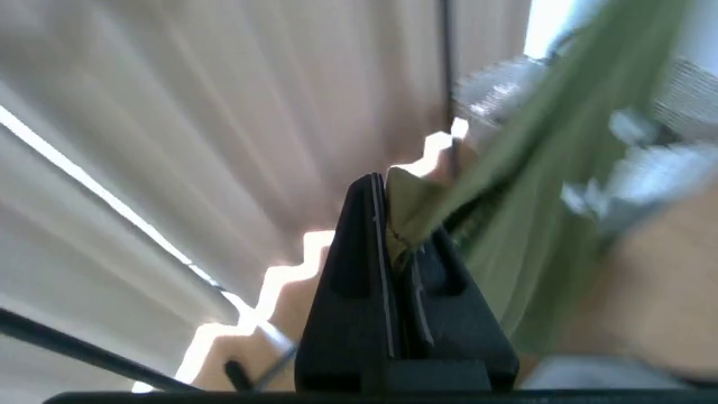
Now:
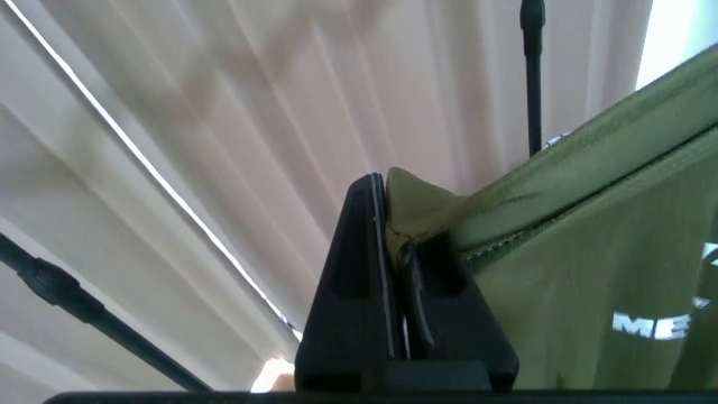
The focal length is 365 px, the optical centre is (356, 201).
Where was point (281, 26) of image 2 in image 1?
out of view
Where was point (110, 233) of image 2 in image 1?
out of view
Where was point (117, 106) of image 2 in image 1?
out of view
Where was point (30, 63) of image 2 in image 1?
out of view
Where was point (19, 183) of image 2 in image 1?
out of view
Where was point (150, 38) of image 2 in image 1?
out of view
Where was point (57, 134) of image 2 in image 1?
out of view
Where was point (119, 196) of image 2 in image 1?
out of view
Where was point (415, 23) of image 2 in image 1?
out of view
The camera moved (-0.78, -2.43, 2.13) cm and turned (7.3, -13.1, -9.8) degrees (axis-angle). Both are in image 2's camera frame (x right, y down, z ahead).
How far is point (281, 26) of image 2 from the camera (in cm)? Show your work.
Match in image 1: out of view, so can't triangulate
Estimated depth ≈ 55.3 cm
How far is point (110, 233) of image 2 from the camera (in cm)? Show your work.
Match in image 1: out of view, so can't triangulate
Estimated depth ≈ 59.8 cm
